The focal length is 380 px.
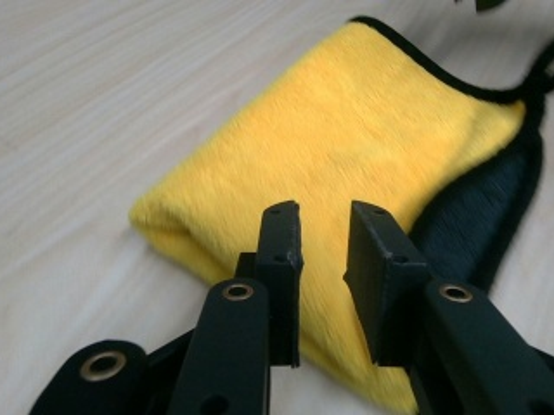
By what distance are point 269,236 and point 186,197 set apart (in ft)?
0.292

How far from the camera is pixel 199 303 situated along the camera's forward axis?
16.1 centimetres

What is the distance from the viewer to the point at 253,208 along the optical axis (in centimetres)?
17.5

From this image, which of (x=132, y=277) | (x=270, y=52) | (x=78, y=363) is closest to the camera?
(x=78, y=363)

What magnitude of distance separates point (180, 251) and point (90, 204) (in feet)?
0.178

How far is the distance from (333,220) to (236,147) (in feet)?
0.202

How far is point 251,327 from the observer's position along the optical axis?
0.063 m

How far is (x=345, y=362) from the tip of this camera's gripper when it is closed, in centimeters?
6.1

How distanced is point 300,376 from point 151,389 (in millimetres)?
101

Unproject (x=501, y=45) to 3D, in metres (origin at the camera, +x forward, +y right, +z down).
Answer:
(0.295, 0.182, -0.131)

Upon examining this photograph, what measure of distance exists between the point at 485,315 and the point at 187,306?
12.3cm

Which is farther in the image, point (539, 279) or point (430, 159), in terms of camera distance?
point (430, 159)

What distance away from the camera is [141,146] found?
0.204 m

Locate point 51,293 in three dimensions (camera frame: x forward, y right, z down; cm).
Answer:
(15.8, -9.3, 3.5)

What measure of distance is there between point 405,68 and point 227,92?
0.391 ft

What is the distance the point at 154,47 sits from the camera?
0.251m

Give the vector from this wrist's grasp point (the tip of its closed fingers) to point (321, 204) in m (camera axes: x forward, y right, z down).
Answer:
(0.072, 0.008, -0.009)

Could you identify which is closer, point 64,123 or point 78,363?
point 78,363

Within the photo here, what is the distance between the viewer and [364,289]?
87 millimetres

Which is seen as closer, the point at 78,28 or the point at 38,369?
the point at 38,369

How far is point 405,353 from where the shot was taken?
2.97 inches

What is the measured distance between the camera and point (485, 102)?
9.69 inches

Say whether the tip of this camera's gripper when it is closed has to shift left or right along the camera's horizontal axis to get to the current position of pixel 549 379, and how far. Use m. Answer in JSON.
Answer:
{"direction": "right", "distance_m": 0.023}

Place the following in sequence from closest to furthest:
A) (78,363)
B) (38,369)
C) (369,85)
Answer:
(78,363)
(38,369)
(369,85)

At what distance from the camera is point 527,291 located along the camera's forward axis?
0.583ft

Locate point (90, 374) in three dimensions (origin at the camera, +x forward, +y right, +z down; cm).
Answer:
(5.7, -2.8, 2.5)

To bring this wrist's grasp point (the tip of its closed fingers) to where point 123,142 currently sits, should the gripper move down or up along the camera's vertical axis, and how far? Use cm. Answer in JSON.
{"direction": "up", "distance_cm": 4.2}
